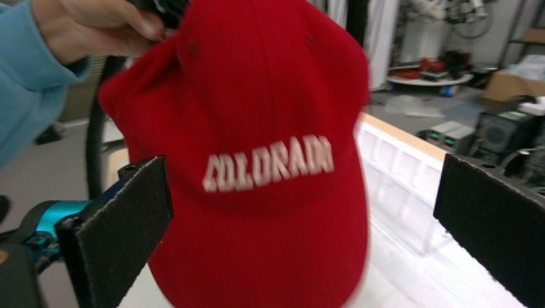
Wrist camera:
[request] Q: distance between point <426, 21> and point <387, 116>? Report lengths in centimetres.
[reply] Around 98.3 cm, point to point.
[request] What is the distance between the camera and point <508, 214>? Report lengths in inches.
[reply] I'd say 2.7 in.
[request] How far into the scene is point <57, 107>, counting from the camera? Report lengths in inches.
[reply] 10.9 in, roughly.
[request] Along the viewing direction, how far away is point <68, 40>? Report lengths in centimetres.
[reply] 23.8 cm or so.
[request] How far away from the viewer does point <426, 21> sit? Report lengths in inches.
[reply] Point <426, 21> sits about 97.8 in away.
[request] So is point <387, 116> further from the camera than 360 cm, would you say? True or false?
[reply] False.
